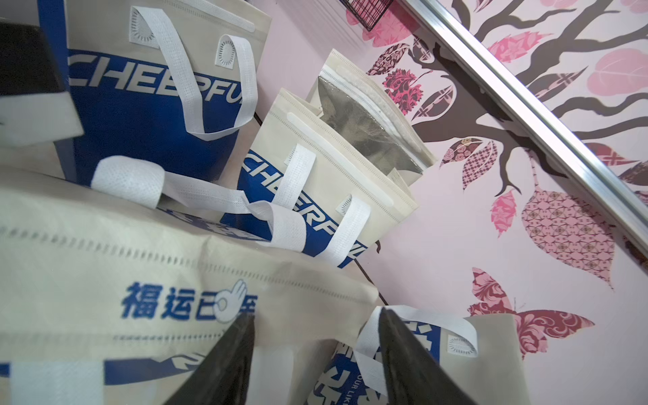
<question>Length of the straight line joining point (176, 72) and point (479, 251)?
a. 562 mm
b. 322 mm</question>
<answer>a</answer>
<question>For this image, determine the depth of point (480, 158).
a. 2015 mm
b. 918 mm
c. 190 mm
d. 418 mm</question>
<answer>d</answer>
<question>Find the distance between point (156, 226) and point (231, 366).
a. 29 mm
b. 56 mm</question>
<answer>b</answer>
<question>What's the z-distance of point (156, 226) from the camera?
a. 44 mm
b. 22 mm
c. 89 mm</question>
<answer>c</answer>
